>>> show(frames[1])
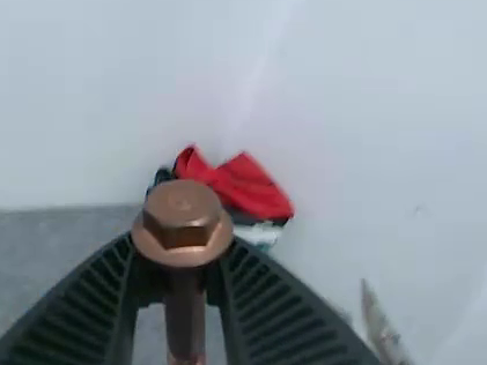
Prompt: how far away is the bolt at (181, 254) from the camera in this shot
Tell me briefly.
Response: 114 mm from the camera.

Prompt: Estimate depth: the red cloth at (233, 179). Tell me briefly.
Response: 824 mm.

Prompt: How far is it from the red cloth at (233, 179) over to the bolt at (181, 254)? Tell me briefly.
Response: approx 710 mm

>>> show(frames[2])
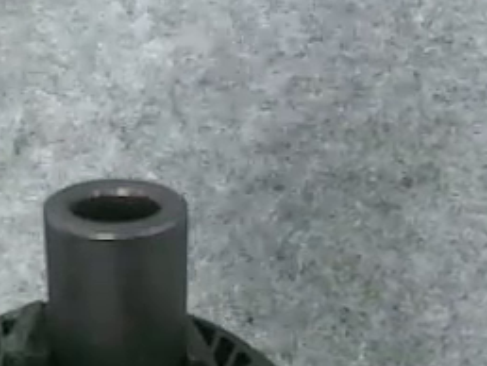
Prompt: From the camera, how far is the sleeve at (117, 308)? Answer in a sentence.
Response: It's about 110 mm away.

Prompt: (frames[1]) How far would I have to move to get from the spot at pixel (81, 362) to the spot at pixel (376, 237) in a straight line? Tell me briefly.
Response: ~694 mm

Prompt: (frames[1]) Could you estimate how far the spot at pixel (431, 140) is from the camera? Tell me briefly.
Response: Approximately 695 mm.

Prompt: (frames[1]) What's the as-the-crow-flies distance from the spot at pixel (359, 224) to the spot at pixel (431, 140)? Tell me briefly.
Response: About 154 mm.

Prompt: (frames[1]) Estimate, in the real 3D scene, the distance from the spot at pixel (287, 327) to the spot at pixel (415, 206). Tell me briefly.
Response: Looks like 656 mm.

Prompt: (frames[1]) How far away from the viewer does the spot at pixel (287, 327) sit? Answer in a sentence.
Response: The spot at pixel (287, 327) sits about 96 mm away.

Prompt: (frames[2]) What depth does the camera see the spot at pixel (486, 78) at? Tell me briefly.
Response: Approximately 248 mm.

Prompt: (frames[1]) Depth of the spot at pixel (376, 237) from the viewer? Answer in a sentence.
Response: Its depth is about 747 mm.

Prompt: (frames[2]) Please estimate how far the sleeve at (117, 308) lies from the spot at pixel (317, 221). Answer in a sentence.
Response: It comes to 129 mm.

